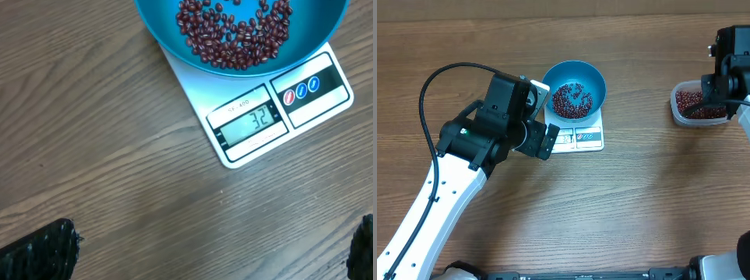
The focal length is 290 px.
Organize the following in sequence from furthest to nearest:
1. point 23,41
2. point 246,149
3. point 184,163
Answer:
point 23,41 > point 184,163 > point 246,149

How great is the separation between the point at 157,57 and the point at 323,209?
0.786ft

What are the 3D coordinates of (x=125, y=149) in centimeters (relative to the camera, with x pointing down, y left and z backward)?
(1.0, 6.3, -31.4)

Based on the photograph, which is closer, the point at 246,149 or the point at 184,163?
the point at 246,149

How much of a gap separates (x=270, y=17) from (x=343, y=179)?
0.591ft

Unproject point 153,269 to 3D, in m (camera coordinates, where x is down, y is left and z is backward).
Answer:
(0.131, 0.033, -0.302)

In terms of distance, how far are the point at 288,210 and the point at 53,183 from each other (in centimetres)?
24.6

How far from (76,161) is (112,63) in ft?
0.362

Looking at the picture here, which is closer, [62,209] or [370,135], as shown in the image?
[370,135]

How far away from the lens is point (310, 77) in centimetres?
27.9

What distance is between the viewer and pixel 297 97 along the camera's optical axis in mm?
281

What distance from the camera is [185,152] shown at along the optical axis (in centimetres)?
30.7

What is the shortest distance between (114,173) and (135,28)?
0.523 feet

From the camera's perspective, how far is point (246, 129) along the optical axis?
0.285 metres

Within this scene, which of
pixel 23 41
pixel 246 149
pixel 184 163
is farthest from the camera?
pixel 23 41

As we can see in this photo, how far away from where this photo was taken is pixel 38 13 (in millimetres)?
337

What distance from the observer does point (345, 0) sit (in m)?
0.203

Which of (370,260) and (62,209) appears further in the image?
(62,209)

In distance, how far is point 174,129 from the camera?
1.018 feet

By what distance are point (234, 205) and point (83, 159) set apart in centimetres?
16.5

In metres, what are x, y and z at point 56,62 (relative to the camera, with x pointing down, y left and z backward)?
(-0.085, 0.139, -0.330)

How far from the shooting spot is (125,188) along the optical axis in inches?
12.26

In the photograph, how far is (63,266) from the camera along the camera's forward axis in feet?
0.310
